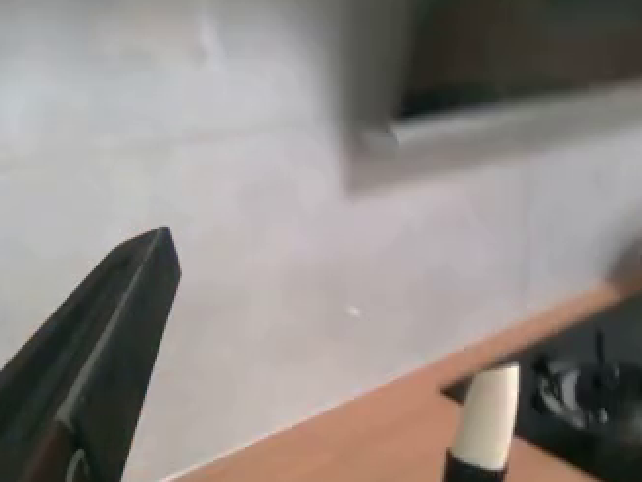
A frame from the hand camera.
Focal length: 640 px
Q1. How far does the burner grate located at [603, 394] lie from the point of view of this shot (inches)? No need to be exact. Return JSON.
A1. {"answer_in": 31}

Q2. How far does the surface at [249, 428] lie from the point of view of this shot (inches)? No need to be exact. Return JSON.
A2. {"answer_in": 32}

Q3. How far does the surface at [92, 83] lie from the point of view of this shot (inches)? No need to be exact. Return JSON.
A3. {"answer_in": 24}

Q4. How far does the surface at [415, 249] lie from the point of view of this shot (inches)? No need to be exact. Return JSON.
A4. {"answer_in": 35}

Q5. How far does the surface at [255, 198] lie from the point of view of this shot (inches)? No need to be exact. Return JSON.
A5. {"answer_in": 29}

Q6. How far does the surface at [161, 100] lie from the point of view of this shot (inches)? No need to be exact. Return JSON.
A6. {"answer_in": 26}

